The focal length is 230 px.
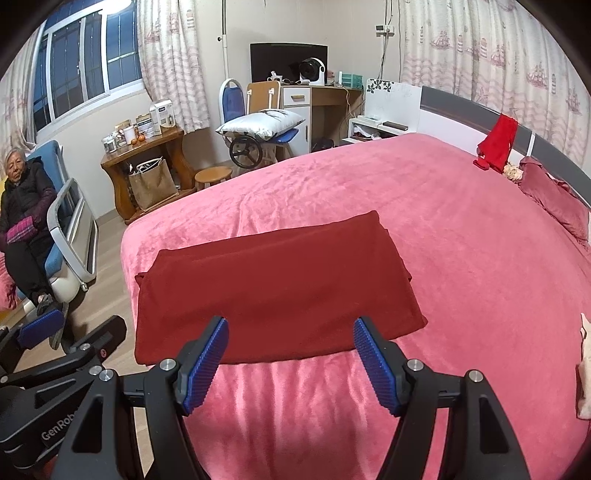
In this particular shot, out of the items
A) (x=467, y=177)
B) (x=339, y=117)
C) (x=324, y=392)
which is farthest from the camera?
(x=339, y=117)

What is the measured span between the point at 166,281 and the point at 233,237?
161 mm

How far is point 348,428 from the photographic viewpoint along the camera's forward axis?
19.5cm

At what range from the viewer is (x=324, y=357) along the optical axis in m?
0.264

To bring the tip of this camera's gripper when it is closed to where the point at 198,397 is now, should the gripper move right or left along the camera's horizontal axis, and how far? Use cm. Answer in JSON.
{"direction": "left", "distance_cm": 3.7}

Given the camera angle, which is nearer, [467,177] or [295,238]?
[295,238]

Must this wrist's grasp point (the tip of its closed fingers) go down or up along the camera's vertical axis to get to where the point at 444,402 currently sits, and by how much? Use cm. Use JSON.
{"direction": "down", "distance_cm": 2.1}

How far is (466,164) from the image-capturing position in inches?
34.35

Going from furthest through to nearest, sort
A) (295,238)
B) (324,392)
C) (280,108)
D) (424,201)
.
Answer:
(280,108) > (424,201) > (295,238) > (324,392)

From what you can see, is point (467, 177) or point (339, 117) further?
point (339, 117)

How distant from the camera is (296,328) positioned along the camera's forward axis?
28.3 cm

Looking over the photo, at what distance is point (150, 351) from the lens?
252mm

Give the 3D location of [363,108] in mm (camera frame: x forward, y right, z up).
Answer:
(1689, 668, 1368)

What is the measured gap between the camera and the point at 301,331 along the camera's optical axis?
280 mm

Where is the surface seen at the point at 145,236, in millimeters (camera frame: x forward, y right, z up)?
(457, -339, 51)

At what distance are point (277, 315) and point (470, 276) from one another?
0.362 meters

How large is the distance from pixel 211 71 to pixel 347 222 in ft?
5.585

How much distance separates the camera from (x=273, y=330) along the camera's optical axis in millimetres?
282

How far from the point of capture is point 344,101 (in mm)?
1693

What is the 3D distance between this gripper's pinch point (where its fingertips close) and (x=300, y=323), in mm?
165

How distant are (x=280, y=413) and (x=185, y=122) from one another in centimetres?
158.2

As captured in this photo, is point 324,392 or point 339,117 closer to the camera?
point 324,392

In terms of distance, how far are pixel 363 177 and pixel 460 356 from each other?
1.799 ft

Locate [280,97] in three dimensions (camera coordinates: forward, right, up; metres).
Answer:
(1.328, -0.067, 1.136)

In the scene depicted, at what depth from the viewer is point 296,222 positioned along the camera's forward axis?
455 millimetres

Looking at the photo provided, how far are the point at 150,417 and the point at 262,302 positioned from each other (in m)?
0.258

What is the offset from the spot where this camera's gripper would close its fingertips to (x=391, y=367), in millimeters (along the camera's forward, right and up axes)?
(-54, 38, -6)
